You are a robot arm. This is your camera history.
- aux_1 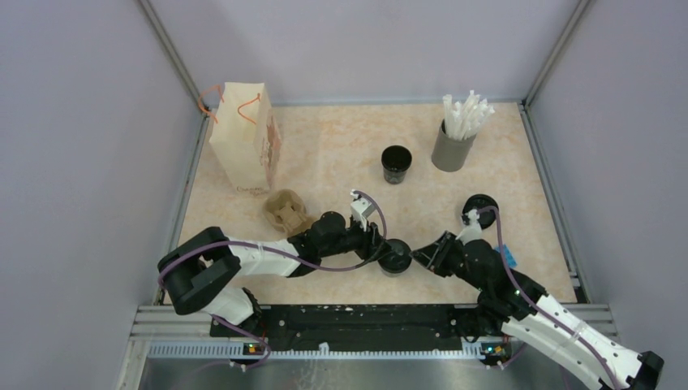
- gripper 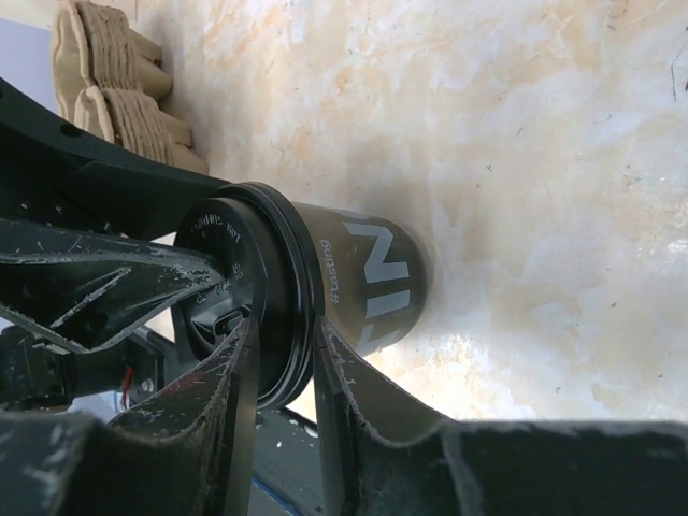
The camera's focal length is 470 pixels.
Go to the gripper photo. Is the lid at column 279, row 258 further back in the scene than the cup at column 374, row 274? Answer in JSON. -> {"result": false}
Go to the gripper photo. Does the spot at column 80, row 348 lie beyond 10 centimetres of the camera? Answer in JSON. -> {"result": true}
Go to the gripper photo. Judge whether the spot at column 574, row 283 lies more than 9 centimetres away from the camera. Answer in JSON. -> {"result": true}
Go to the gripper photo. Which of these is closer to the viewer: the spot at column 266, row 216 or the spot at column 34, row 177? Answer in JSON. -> {"result": "spot at column 266, row 216"}
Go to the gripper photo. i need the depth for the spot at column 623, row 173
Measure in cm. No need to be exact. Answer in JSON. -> {"result_cm": 17}
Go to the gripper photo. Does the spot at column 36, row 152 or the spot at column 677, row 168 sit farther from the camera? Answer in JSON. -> {"result": "spot at column 36, row 152"}
